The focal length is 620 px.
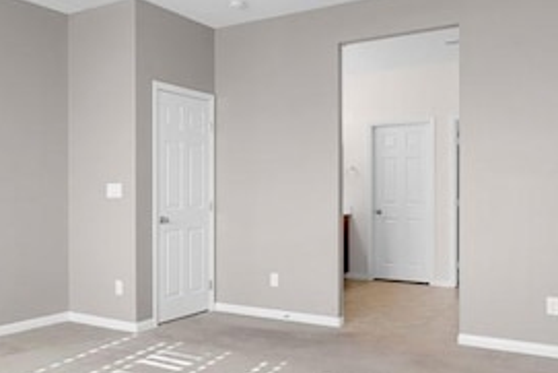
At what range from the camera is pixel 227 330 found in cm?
515

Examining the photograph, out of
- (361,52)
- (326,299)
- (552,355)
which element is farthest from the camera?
(361,52)

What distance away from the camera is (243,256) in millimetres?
5901

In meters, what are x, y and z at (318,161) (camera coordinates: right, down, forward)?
(0.31, -0.21, 5.63)

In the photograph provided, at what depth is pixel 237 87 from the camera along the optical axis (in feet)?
19.7

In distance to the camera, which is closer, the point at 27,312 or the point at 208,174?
the point at 27,312

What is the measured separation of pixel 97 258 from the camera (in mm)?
5182

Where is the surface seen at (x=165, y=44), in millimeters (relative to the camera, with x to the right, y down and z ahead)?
(-1010, -1246, 5403)

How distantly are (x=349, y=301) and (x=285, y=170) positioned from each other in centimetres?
188

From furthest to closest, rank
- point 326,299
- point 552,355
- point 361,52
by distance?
1. point 361,52
2. point 326,299
3. point 552,355

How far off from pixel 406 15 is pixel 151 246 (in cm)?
279

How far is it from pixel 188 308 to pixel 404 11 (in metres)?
3.11

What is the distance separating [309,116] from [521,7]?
69.6 inches

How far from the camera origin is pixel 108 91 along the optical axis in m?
5.17

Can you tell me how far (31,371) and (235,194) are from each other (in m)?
2.74

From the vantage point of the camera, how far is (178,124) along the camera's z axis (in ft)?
18.3

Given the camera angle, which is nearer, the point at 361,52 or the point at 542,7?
the point at 542,7

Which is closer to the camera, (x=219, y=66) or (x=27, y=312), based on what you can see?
(x=27, y=312)

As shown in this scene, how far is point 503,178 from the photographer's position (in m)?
4.94

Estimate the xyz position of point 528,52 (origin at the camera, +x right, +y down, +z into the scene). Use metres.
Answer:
(1.72, -0.95, 4.88)

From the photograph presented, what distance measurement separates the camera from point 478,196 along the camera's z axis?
16.4 ft

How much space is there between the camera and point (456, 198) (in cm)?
828

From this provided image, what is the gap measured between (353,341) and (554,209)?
1696 millimetres
